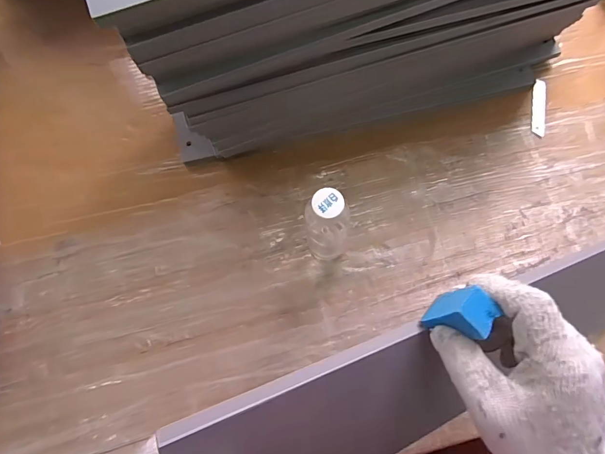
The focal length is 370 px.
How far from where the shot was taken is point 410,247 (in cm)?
52.0

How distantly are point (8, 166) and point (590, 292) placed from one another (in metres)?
0.938

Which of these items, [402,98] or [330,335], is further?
[402,98]

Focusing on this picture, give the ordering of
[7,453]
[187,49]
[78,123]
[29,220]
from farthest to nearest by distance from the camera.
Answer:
[78,123]
[29,220]
[7,453]
[187,49]

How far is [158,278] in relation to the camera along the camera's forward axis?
538 mm

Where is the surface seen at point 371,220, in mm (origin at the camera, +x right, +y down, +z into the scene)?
(101, -9, 536)

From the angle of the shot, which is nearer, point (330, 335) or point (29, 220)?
point (330, 335)

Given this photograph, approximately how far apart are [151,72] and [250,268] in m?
0.274

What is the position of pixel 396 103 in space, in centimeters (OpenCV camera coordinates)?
(15.1, -19.9, 58.6)

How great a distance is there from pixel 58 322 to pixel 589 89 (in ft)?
2.829

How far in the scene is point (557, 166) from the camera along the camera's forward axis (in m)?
0.541

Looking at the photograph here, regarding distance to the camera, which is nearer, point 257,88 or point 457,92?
point 257,88

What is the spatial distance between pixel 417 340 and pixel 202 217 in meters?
0.381

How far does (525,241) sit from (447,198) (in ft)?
0.409

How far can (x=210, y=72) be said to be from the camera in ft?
1.420

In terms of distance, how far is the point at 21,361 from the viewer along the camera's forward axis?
51.9cm

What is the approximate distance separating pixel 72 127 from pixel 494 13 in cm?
64.9

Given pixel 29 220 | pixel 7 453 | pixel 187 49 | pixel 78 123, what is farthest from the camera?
pixel 78 123

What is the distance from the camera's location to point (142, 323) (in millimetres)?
521

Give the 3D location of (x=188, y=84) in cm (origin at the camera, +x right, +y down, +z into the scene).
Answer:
(-12.5, -15.7, 41.8)

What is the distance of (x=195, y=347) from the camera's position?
0.512 metres

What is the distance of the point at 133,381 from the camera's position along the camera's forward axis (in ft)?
1.659

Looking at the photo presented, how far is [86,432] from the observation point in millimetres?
491
